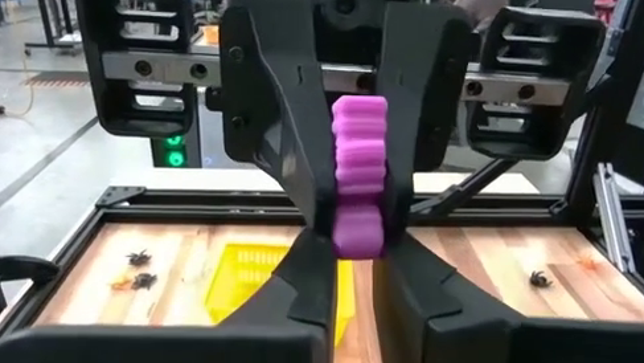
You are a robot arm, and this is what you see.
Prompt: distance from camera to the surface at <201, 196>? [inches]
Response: 26.9

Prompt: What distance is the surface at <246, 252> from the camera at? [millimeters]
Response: 513

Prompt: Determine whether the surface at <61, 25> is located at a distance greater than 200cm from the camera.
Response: yes

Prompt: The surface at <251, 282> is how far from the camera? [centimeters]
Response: 51.6

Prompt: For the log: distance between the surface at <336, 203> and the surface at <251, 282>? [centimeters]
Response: 44.5

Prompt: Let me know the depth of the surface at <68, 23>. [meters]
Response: 5.139

